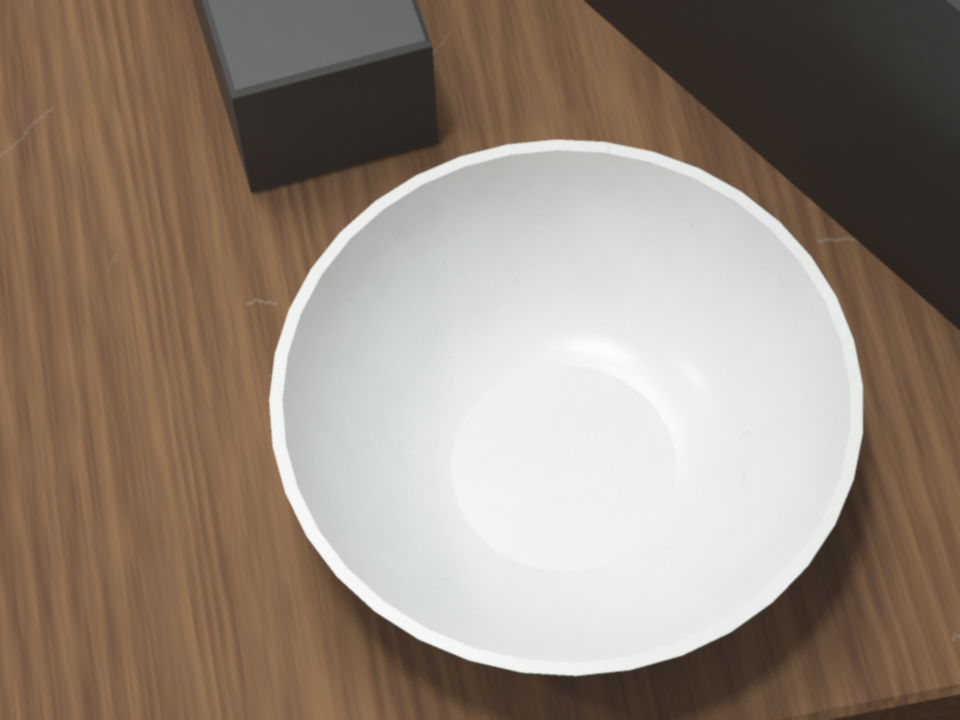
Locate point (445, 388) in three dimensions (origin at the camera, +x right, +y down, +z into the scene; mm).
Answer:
(-9, 7, 636)

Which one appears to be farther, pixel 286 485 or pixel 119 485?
pixel 119 485

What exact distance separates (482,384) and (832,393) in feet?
0.310

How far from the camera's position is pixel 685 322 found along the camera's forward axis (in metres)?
0.634

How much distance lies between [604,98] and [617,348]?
80mm

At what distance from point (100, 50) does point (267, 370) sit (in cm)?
11.3

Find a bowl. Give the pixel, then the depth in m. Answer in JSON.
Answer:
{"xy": [566, 407], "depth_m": 0.634}

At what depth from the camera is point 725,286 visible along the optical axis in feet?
2.053

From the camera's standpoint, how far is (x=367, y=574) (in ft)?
1.915

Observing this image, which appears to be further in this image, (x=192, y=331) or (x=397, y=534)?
(x=192, y=331)

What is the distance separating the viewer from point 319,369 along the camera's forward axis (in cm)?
60.9

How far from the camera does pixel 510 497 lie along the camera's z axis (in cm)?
62.3

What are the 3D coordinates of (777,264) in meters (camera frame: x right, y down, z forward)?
(0.074, -0.024, 0.611)

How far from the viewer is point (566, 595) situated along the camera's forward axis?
2.003 feet

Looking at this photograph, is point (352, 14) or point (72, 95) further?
point (72, 95)

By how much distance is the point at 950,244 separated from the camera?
0.621 metres

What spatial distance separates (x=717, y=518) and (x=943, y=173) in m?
0.102

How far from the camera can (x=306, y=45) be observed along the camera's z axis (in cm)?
63.1
